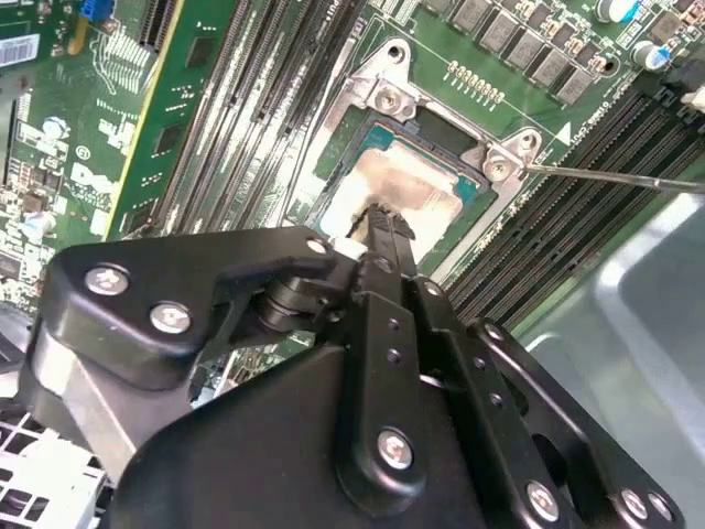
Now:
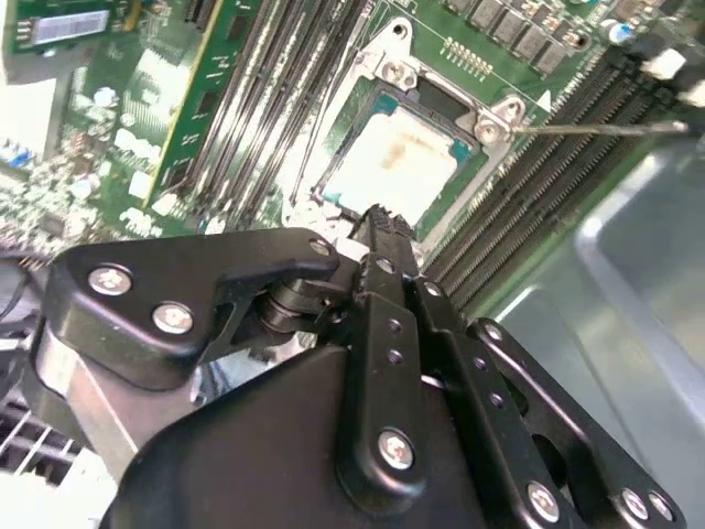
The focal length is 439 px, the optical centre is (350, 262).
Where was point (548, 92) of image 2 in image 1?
[568, 123]
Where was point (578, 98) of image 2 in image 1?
[603, 130]
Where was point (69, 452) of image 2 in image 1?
[27, 517]
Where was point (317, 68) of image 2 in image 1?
[300, 96]
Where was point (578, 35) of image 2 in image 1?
[606, 59]
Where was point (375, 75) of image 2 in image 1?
[367, 104]
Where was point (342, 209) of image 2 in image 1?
hidden
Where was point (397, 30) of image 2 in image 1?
[392, 52]
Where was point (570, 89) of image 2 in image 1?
[593, 120]
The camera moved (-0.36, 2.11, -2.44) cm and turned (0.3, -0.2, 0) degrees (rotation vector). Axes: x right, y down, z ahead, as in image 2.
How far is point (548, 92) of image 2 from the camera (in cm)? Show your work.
In image 1: (568, 123)
Lens distortion: small
With the camera's turn undone = (568, 123) rotated by (-0.3, 0.2, 0) degrees = (570, 125)
Shift in y = 125 − 92 = 33 px
Pixels from centre = 125 − 262 = -137 px
Depth = (focal length × move down − pixels from centre × move ahead) / shift = (439 × 2.11 − (-137) × (-2.44)) / 33 = (926.29 − 334.28) / 33 = 592.01 / 33 = 17.9 cm
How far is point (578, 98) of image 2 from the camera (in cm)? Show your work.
In image 1: (603, 130)
Lens distortion: small
With the camera's turn undone = (603, 130) rotated by (-0.3, 0.2, 0) degrees = (605, 132)
Shift in y = 132 − 98 = 34 px
Pixels from centre = 132 − 262 = -130 px
Depth = (focal length × move down − pixels from centre × move ahead) / shift = (439 × 2.11 − (-130) × (-2.44)) / 34 = (926.29 − 317.2) / 34 = 609.09 / 34 = 17.9 cm
